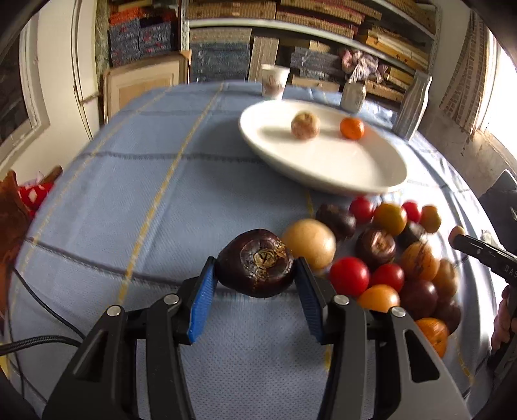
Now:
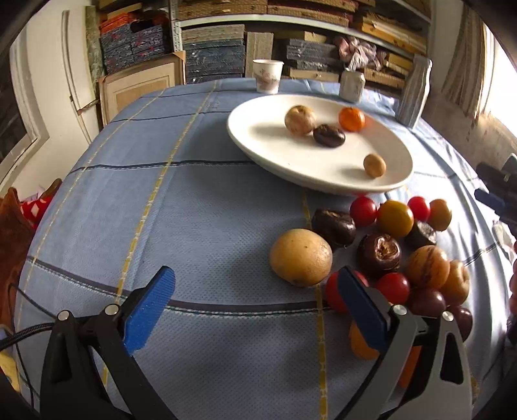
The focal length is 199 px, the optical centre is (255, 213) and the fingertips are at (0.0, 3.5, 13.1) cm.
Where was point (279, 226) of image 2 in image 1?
[286, 219]
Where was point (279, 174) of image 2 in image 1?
[285, 173]
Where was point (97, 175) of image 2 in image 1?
[105, 163]
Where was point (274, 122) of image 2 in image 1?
[280, 126]
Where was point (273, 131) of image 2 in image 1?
[280, 134]
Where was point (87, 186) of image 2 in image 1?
[95, 172]
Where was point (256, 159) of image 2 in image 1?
[266, 158]
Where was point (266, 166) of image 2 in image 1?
[274, 165]
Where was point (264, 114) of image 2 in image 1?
[271, 117]
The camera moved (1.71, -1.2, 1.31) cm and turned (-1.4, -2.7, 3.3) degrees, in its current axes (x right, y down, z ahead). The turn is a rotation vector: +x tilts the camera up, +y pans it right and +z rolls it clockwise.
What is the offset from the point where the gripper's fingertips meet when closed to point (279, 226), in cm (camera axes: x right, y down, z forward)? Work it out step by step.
Match in image 1: (286, 219)
Lens distortion: small
Corrected for the turn = (286, 219) rotated by (1.4, 2.7, -3.3) degrees = (296, 212)
Shift in x = 296 - 279 = 17 px
Pixels from centre = 296 - 255 = 41 px
Depth = (focal length * move right - pixels from centre * move ahead) / shift = (199 * 1.71 - 41 * 1.31) / 17 = (340.29 - 53.71) / 17 = 286.58 / 17 = 16.9 cm
Right of the camera = (x - centre x) * depth / focal length = (279 - 255) * 16.9 / 199 = 2.0 cm
Down from the camera = (y - centre y) * depth / focal length = (226 - 213) * 16.9 / 199 = 1.1 cm
Offset = (right, down, depth) - fingertips = (2.0, 1.1, 16.9) - (0.0, 3.5, 13.1) = (2.0, -2.4, 3.8) cm
Would the fingertips close on that exact spot? no
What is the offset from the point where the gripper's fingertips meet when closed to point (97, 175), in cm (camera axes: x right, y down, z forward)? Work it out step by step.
Match in image 1: (105, 163)
Lens distortion: too large to triangulate
Estimated depth: about 21.3 cm
Right of the camera: about -22.5 cm
Down from the camera: about -5.3 cm
Offset = (right, down, depth) - fingertips = (-22.5, -5.3, 21.3) - (0.0, 3.5, 13.1) = (-22.5, -8.8, 8.2) cm
Would the fingertips close on that exact spot? no
